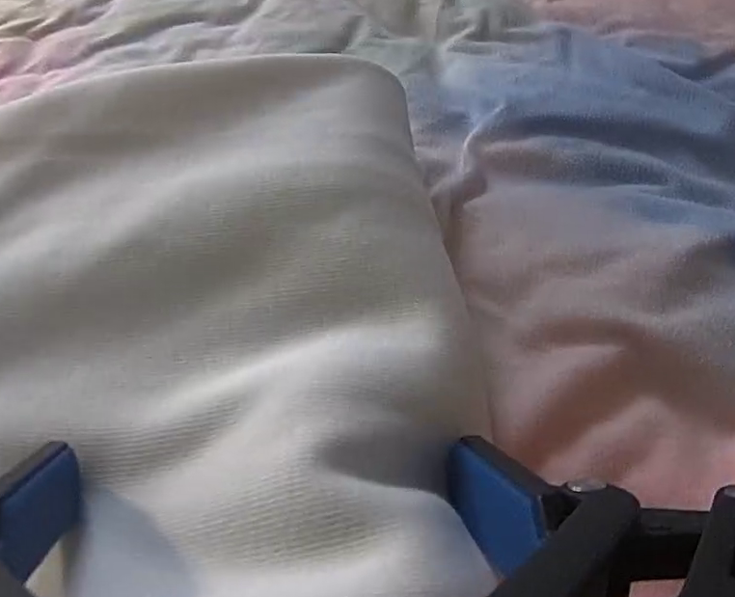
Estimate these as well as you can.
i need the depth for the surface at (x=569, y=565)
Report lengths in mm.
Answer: 77 mm, roughly.
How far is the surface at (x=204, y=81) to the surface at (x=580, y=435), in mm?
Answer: Looks like 140 mm.
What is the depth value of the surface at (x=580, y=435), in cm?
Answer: About 17 cm.
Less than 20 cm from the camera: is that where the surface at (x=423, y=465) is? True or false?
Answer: true
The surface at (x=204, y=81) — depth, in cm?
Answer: It's about 19 cm away.
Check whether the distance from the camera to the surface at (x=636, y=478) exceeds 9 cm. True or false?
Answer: true
